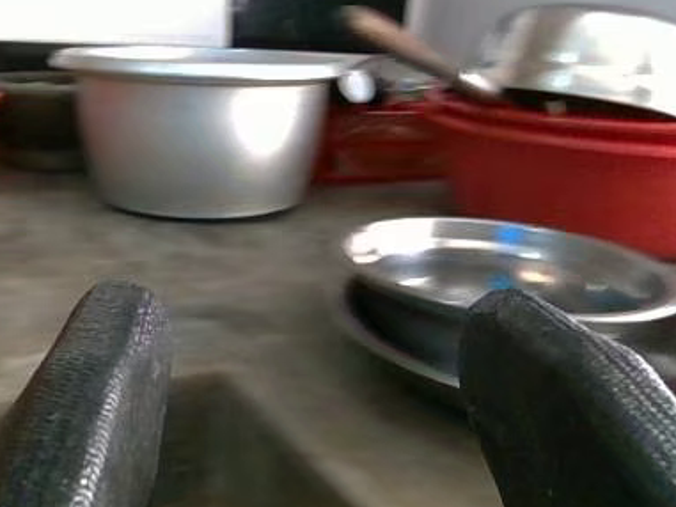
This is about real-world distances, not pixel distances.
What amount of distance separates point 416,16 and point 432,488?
2.903 ft

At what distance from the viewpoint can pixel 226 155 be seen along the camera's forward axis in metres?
0.541

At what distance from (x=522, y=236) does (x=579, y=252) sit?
32 millimetres

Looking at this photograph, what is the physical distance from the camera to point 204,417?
341 millimetres

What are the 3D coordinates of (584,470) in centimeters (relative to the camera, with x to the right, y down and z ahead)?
(2.4, 2.1, 7.3)

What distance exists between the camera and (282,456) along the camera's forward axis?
0.295 metres

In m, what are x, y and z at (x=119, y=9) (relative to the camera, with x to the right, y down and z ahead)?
(-0.255, -0.285, 0.817)

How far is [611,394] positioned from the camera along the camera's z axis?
0.073 metres

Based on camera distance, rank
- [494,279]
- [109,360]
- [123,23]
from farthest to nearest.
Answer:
[123,23] → [494,279] → [109,360]

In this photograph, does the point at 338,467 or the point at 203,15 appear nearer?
the point at 338,467

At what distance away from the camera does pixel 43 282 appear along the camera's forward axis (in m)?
0.415

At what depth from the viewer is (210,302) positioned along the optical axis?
41.2 centimetres

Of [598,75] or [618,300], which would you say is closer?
[618,300]

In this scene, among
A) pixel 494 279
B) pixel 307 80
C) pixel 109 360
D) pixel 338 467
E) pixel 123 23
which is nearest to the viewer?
pixel 109 360

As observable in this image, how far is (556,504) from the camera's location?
0.257 ft

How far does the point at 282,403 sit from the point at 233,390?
1.14 inches

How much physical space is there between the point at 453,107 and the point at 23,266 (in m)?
0.347

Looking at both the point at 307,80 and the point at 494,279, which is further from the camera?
the point at 307,80

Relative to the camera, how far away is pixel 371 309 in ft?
1.088

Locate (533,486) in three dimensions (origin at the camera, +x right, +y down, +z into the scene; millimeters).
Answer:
(22, 26, 84)

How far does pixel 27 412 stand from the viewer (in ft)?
0.209

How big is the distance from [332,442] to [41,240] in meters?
0.300

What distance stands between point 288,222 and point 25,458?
21.11 inches
